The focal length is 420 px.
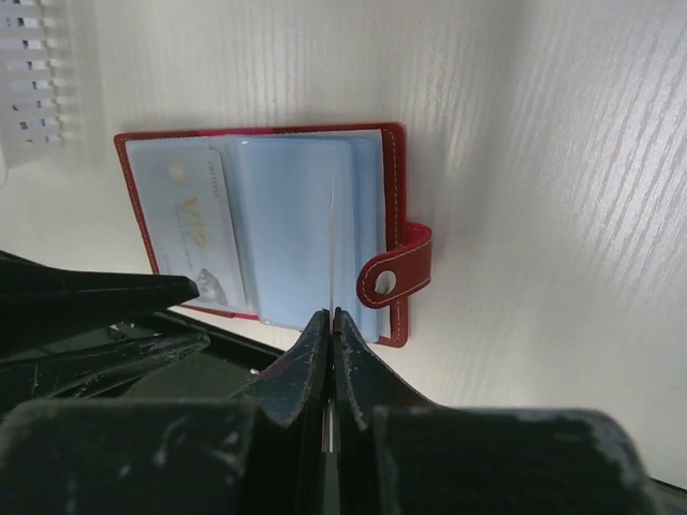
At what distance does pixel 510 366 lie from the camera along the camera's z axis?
0.189 metres

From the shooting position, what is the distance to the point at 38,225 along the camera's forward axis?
29.1 centimetres

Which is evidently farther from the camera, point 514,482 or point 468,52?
point 468,52

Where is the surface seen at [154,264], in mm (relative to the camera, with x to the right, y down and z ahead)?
(-114, 2, 253)

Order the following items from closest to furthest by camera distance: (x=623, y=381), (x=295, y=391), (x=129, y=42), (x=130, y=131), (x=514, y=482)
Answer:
(x=514, y=482) < (x=295, y=391) < (x=623, y=381) < (x=129, y=42) < (x=130, y=131)

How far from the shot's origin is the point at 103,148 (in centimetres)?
23.5

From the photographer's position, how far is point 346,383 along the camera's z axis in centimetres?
8.3

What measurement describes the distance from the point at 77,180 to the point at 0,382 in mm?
184

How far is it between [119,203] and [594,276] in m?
0.249

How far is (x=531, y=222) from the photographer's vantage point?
160 mm

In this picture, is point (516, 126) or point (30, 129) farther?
point (30, 129)

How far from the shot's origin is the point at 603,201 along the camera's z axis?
5.82 inches

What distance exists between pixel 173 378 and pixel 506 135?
0.260 m

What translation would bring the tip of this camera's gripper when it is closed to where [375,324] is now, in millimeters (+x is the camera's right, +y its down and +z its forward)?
(19, 10, 51)

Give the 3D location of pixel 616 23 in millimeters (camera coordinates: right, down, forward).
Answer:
(84, -73, 127)

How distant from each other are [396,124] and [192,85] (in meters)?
0.101

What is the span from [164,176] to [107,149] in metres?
0.047

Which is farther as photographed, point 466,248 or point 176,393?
point 176,393

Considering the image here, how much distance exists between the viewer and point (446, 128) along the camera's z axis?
0.159 metres

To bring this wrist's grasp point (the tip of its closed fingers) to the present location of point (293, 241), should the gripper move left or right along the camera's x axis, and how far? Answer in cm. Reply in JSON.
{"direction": "left", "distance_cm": 2.0}

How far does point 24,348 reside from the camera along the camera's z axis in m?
0.118

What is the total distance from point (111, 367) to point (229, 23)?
0.144 metres

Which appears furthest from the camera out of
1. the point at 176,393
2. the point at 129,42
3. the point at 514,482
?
the point at 176,393

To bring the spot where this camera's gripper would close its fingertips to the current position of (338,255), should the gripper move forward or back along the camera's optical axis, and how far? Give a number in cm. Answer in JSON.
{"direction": "forward", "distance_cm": 4.3}

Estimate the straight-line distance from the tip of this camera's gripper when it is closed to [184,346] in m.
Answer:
0.055

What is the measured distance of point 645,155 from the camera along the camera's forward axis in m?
0.138

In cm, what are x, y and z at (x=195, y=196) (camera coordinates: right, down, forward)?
(-7.5, -3.3, 21.4)
